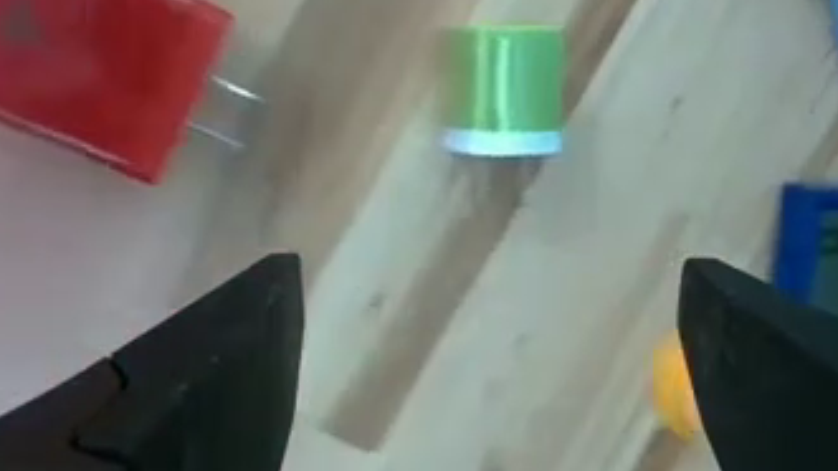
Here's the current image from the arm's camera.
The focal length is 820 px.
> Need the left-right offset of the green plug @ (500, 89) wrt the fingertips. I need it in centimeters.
Close to 1.2 centimeters right.
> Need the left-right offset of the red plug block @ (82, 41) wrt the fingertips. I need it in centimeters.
Close to 8.6 centimeters left.
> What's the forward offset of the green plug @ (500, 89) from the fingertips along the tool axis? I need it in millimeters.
About 111 millimeters.
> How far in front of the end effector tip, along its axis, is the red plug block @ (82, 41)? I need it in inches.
About 3.4 inches, forward only.
